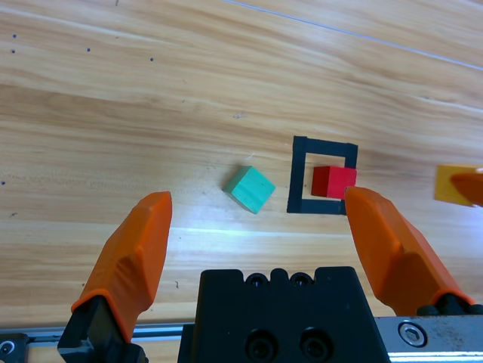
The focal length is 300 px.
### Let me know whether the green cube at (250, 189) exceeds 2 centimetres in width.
yes

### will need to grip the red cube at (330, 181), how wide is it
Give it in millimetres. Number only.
55

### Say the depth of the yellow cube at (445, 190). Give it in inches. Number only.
12.4

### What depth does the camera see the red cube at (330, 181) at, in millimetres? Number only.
370

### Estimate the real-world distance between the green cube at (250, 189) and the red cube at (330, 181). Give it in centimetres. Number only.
10.5

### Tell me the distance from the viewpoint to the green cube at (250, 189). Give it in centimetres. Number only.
34.0

